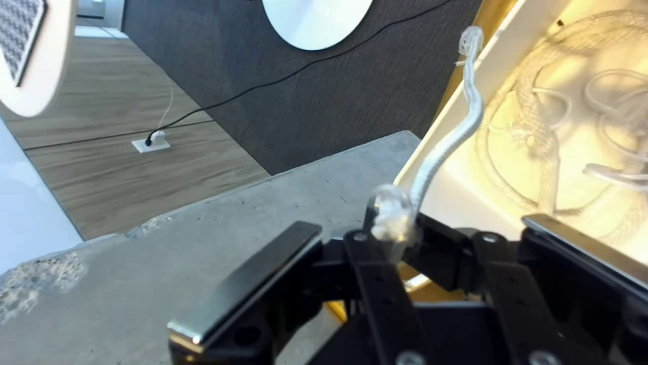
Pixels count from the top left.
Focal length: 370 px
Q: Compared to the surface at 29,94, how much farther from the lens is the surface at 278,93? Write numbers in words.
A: One hundred eight centimetres.
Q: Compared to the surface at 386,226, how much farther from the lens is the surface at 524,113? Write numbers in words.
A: Thirty-seven centimetres.
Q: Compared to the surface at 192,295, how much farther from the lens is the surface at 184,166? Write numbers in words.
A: One hundred twenty-one centimetres.
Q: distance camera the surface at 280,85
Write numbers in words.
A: One hundred eighty-two centimetres.
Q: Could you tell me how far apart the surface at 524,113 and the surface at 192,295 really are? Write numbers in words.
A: Fifty-four centimetres.
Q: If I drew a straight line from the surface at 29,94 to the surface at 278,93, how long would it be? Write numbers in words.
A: One hundred eighteen centimetres.
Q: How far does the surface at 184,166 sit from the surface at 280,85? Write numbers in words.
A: Sixty centimetres.
